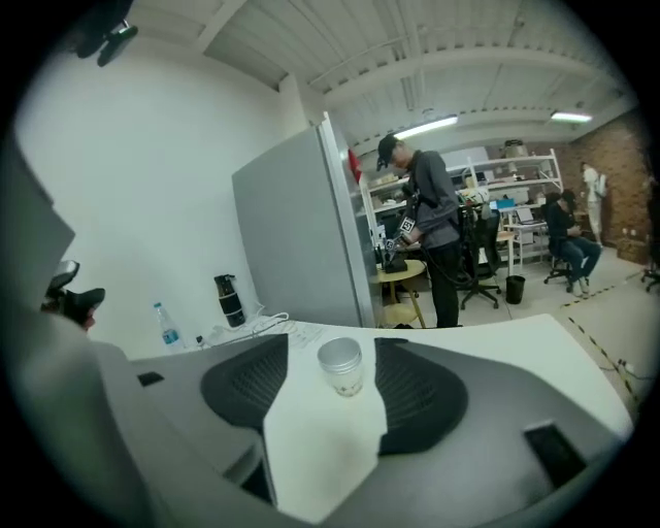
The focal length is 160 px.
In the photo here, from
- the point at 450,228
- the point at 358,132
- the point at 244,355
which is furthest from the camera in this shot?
the point at 358,132

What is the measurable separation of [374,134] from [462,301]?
330.0cm

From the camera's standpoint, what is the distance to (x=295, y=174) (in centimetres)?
55.2

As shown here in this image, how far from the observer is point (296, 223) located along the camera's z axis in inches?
23.30

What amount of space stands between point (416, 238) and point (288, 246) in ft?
2.56

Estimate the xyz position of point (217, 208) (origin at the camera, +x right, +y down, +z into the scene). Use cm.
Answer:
(-60.9, -28.0, 69.5)

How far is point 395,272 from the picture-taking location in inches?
45.50

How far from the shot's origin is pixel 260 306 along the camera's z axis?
787 mm

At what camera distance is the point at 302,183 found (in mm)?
549

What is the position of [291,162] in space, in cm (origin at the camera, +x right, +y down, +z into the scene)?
(-15.9, -39.4, 54.7)

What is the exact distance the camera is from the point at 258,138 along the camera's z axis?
0.95 meters

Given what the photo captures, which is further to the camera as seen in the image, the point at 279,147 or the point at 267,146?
the point at 267,146

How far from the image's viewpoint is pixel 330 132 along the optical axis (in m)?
0.46

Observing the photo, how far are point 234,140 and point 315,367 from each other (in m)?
1.31

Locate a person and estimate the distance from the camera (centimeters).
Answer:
[427, 223], 83.6 centimeters

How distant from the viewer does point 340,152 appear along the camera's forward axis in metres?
0.51

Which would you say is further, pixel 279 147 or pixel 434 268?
pixel 434 268

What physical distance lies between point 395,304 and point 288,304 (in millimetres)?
1235

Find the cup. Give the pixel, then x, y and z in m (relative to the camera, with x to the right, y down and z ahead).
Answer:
(341, 368), at (0.017, 0.178, 0.227)
